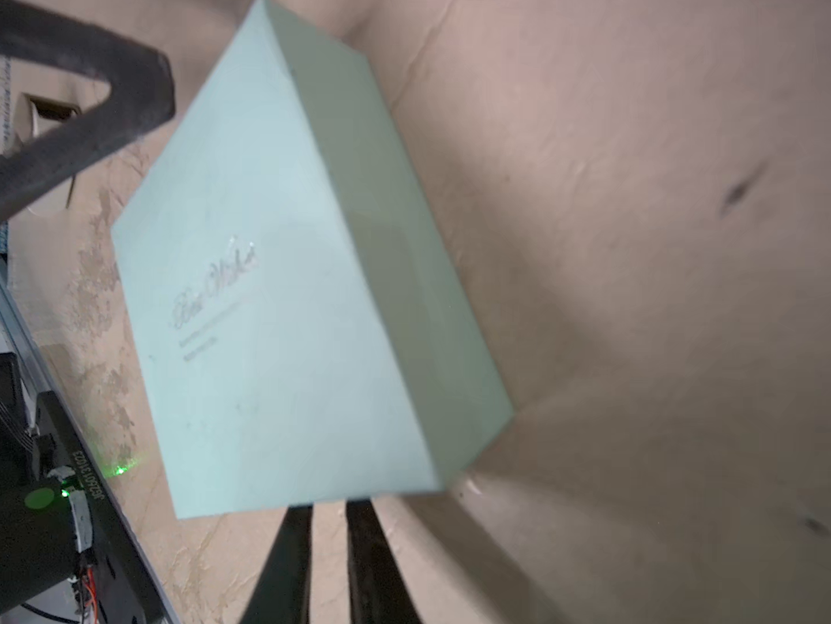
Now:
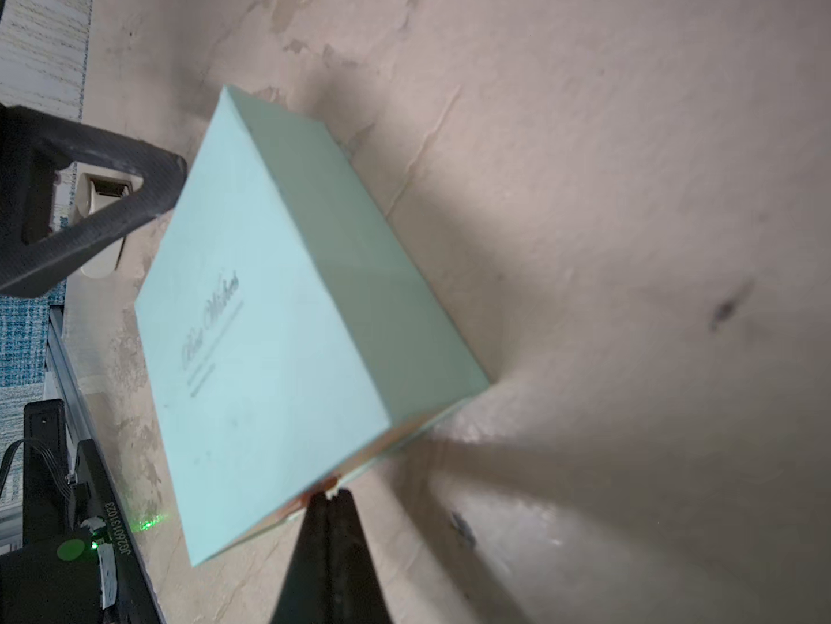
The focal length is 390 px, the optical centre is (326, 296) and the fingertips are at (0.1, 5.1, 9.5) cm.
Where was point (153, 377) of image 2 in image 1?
[135, 329]
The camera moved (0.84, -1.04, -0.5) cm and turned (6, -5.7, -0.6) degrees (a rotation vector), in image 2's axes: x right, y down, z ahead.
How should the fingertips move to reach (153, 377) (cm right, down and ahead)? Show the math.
Match in image 1: (135, 329)
Lens distortion: small, but non-square pixels can throw off triangulation
Depth by eye ≈ 13.6 cm
Right of the camera ≈ -6.0 cm
Down from the camera ≈ 2.6 cm
Offset = (right, down, depth) - fingertips = (-6.0, 2.6, 13.6) - (0.1, 5.1, 9.5) = (-6.1, -2.5, 4.1) cm
Would closing now pinch that exact spot? no
